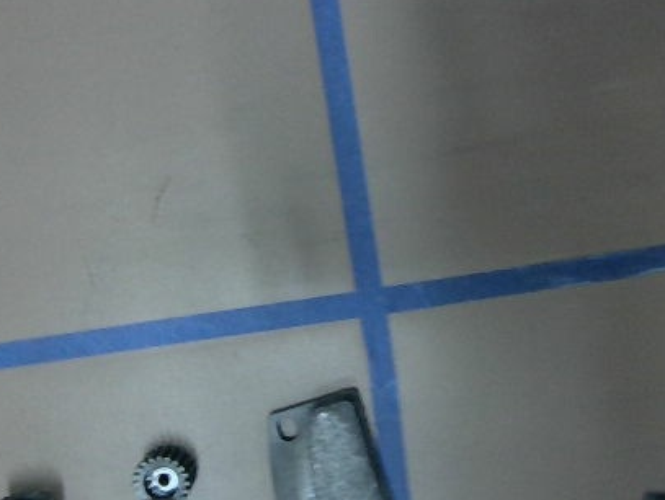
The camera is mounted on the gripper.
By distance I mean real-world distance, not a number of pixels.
- Between the spot at pixel (549, 138) and the spot at pixel (162, 415), how far is it? Answer in a sentence.
- The direct distance between the spot at pixel (162, 415) and the spot at pixel (549, 138) works out to 6.9 inches.
- Given 19 inches, is the spot at pixel (162, 415) nearer the camera than that? Answer yes or no.
- yes
- how far away is the spot at pixel (17, 26) from the camera in this shot
Answer in a sentence.
- Seen from the camera, the spot at pixel (17, 26) lies at a depth of 10.8 inches.
- How far does the spot at pixel (391, 495) lie from the point of view of this shot? Answer in a sentence.
- Looking through the camera, the spot at pixel (391, 495) is about 11.2 inches away.
- how far the spot at pixel (102, 123) from the spot at pixel (391, 495)
Answer in a sentence.
- distance from the spot at pixel (102, 123) to the spot at pixel (391, 495) is roughly 6.9 inches
